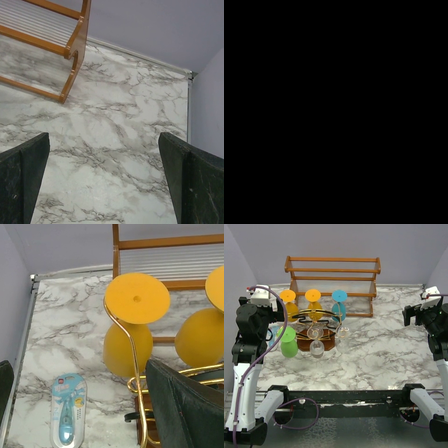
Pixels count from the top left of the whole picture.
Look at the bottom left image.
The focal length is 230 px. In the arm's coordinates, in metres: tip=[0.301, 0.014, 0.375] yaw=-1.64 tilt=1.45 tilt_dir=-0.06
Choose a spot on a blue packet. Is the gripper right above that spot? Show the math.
Blue packet: at (66, 411)
Going straight down, the gripper lands at: (112, 443)
Offset right in the image ≈ -0.094 m
Offset up in the image ≈ 0.064 m
Image right, in the arm's axes = (cos(yaw), sin(yaw)) = (cos(-1.64), sin(-1.64)) = (-0.069, -0.998)
Image up, in the arm's axes = (-sin(yaw), cos(yaw)) = (0.998, -0.069)
Move = offset right × image right + offset up × image up = -0.094 × (-0.069, -0.998) + 0.064 × (0.998, -0.069) = (0.070, 0.089) m
Goal = tip + move = (0.301, 0.014) + (0.070, 0.089) = (0.371, 0.103) m
Length of the move = √(0.070² + 0.089²) = 0.113 m
Lined up (within 0.02 m)? 0.113 ≥ 0.02, so no
